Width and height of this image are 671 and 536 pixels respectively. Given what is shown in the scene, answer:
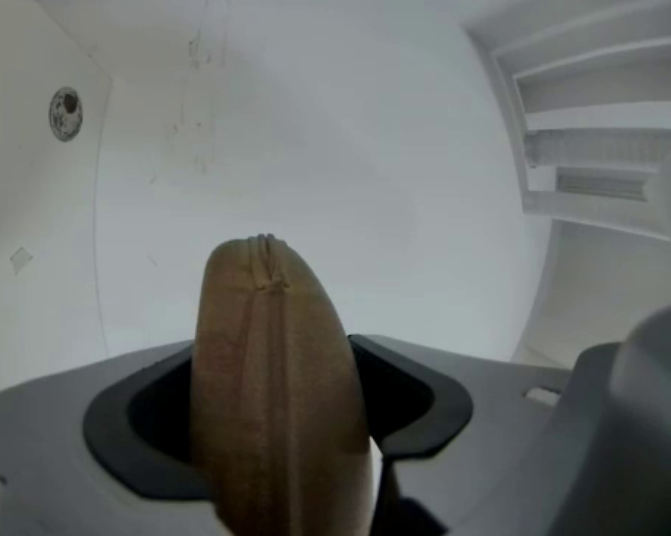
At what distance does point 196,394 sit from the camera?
6.9 centimetres

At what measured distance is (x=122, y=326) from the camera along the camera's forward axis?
283mm

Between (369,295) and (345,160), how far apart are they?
0.299 m

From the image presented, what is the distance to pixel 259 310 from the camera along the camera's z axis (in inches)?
3.35

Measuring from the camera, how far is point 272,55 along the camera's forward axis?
0.846 ft

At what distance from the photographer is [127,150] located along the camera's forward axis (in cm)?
20.6

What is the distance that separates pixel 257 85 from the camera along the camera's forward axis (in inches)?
10.56

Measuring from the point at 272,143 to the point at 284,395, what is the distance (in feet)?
1.170

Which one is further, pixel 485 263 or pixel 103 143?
pixel 485 263

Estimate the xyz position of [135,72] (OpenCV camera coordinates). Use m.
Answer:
(-0.289, -0.293, 0.165)

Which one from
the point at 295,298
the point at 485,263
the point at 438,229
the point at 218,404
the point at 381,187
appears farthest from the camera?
the point at 485,263

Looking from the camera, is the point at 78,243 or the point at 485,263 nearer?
the point at 78,243

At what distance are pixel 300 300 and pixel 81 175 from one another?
1.250 feet

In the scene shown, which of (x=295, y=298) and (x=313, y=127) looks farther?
(x=313, y=127)

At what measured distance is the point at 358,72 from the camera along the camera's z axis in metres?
0.341

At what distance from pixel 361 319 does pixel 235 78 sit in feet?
1.806

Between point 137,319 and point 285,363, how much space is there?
391 mm

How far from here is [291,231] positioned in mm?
382

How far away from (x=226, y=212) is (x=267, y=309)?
29.2cm

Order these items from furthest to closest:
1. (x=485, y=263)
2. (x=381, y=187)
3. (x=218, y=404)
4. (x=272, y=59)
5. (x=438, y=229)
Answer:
(x=485, y=263) → (x=438, y=229) → (x=381, y=187) → (x=272, y=59) → (x=218, y=404)

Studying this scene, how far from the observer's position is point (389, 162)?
17.20 inches

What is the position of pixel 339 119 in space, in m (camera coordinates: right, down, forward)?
(0.019, -0.270, 0.356)

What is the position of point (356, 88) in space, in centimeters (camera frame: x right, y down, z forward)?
(5.6, -33.9, 34.9)
